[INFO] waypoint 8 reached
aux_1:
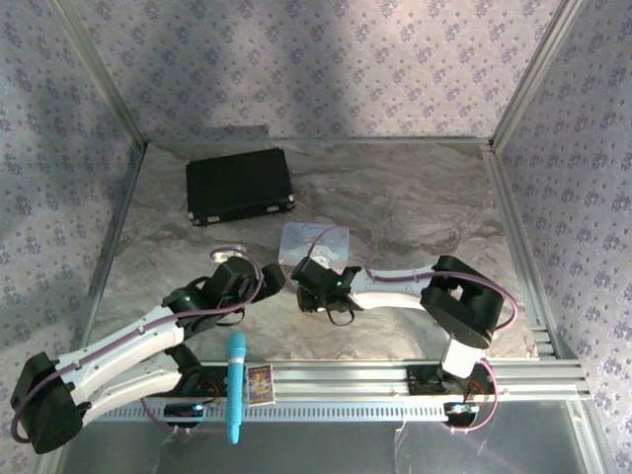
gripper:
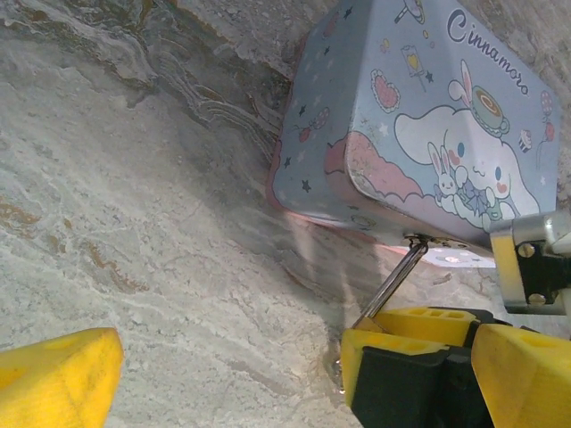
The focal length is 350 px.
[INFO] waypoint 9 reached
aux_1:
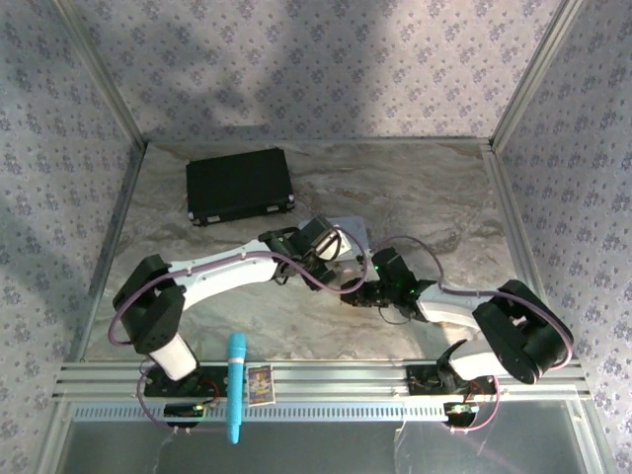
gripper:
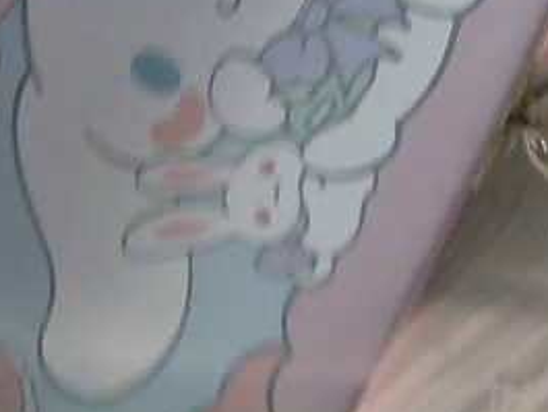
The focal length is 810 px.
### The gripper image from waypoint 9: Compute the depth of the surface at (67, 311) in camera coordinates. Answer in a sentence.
The surface at (67, 311) sits 123 mm from the camera.

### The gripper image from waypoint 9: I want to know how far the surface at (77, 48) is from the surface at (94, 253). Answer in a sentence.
Measured point to point, the surface at (77, 48) and the surface at (94, 253) are 30 mm apart.

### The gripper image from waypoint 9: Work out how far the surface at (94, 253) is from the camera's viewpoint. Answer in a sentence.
Seen from the camera, the surface at (94, 253) lies at a depth of 121 mm.

